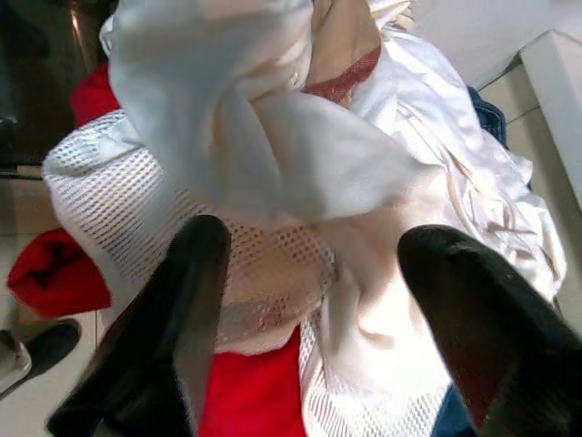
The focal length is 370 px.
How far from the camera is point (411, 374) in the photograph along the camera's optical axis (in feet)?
0.42

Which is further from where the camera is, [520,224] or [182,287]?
[520,224]

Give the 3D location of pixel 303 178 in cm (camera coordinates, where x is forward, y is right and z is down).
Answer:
(11.8, 0.4, -1.1)

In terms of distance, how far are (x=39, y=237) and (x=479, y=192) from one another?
0.23 m

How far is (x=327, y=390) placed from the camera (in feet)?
0.46

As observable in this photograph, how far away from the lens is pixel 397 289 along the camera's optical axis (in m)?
0.12

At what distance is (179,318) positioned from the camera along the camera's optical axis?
65 mm

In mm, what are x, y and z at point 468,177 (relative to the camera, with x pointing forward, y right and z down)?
(203, 100, -19)

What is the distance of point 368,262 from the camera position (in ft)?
0.38

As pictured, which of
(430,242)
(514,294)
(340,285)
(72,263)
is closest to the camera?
(514,294)

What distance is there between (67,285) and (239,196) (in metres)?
0.10

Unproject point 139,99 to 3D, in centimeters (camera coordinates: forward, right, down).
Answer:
(13.7, -5.6, -4.2)

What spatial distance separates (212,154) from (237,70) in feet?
0.10

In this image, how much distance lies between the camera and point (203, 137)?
0.422ft

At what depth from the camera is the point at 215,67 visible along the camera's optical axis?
12.9 centimetres

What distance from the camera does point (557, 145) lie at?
14.44 inches

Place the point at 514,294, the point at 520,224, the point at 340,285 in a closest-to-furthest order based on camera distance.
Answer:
the point at 514,294
the point at 340,285
the point at 520,224

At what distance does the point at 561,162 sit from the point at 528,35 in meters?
0.13

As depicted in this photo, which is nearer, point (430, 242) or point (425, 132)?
point (430, 242)

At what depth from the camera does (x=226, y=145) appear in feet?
0.41

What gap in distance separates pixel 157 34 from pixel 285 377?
0.14 m

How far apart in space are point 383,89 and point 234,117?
71 millimetres

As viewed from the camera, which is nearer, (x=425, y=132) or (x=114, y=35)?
(x=114, y=35)
